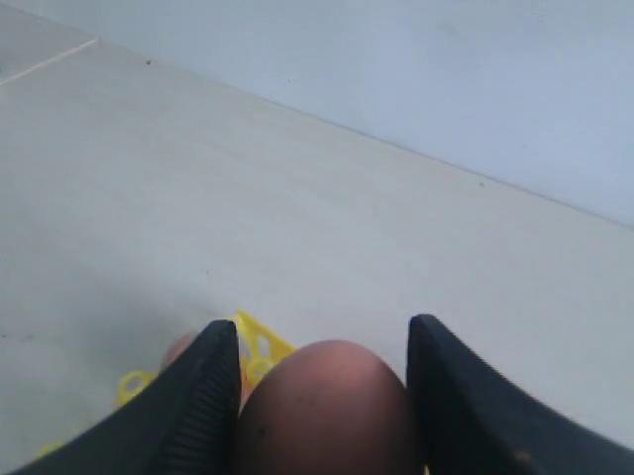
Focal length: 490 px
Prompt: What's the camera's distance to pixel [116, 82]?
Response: Its depth is about 618 mm.

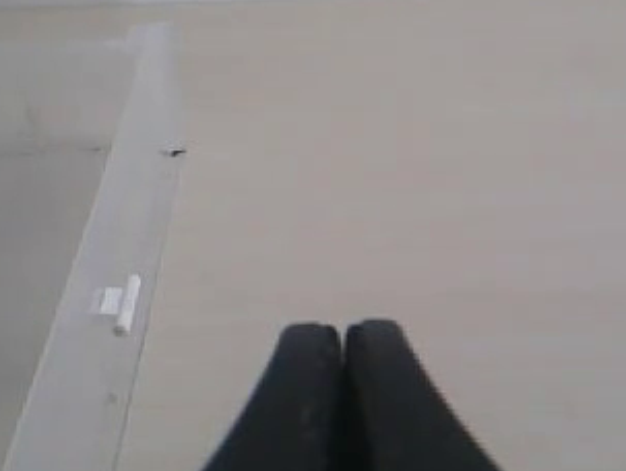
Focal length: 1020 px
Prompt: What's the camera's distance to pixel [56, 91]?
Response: Its depth is about 495 mm.

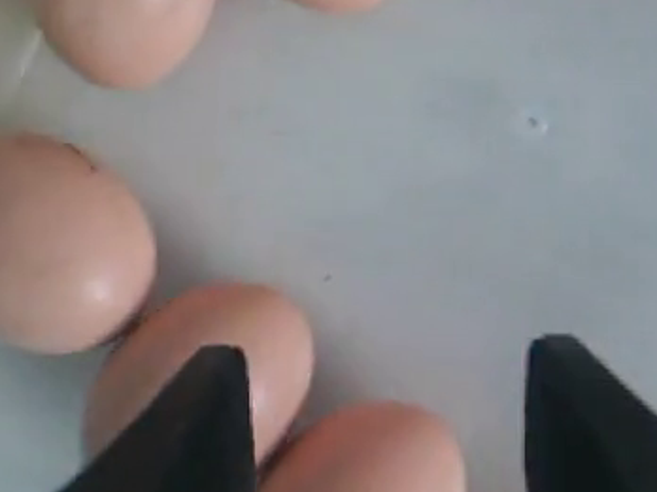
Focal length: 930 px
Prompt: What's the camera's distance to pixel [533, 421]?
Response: Its depth is about 116 mm.

